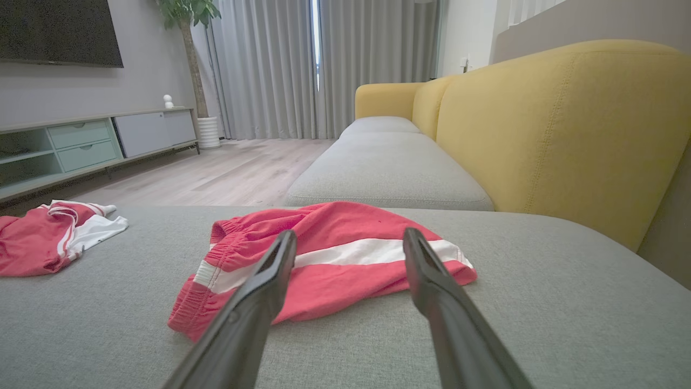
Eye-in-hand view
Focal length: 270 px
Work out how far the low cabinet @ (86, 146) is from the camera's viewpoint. 1787 millimeters or so.
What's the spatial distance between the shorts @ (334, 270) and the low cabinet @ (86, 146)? ~2415 millimeters
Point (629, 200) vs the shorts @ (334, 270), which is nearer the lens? Looks like the shorts @ (334, 270).
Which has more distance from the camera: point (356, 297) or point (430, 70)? It would be point (430, 70).
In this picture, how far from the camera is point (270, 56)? The camera is 3457 millimeters from point (270, 56).
